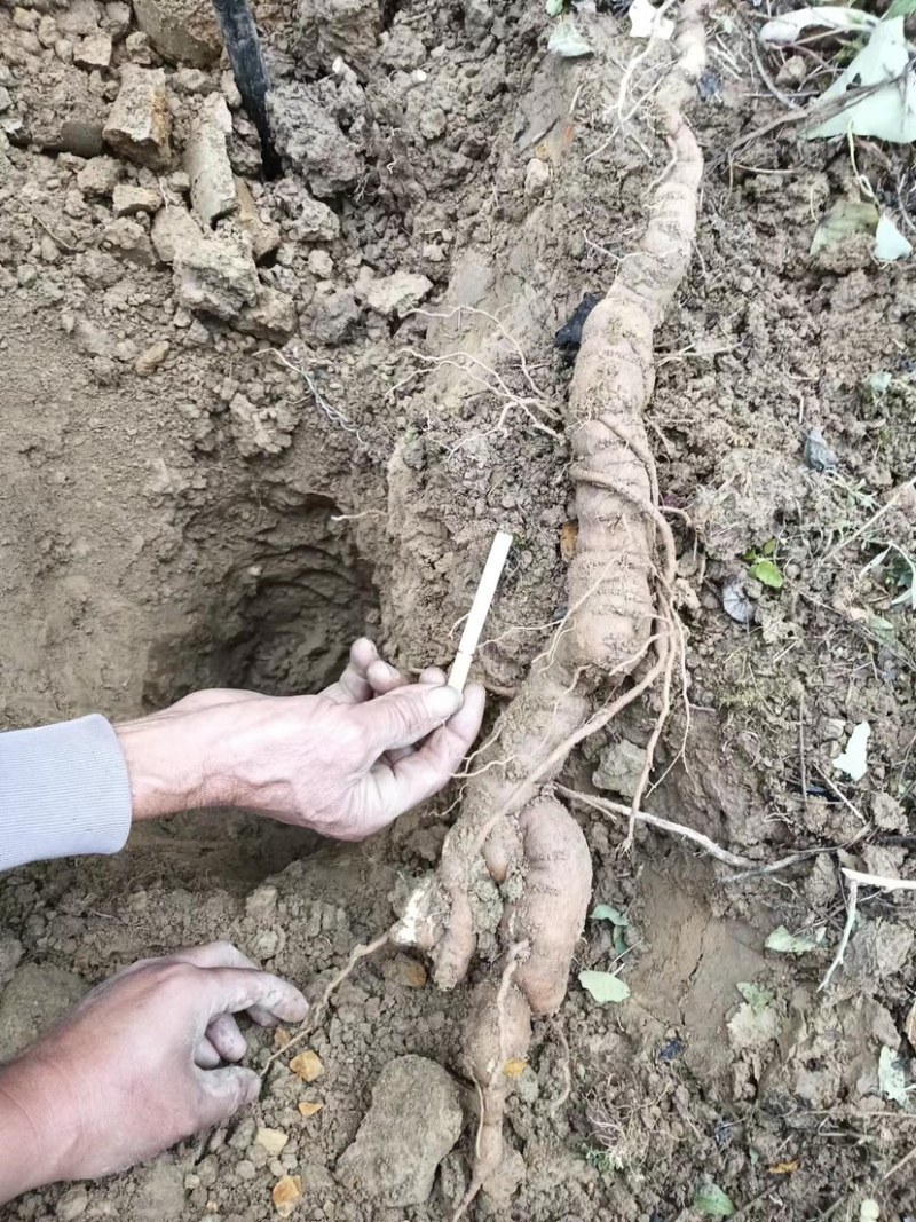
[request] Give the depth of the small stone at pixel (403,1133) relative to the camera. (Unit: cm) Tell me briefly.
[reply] The camera is separated from the small stone at pixel (403,1133) by 49.6 centimetres.
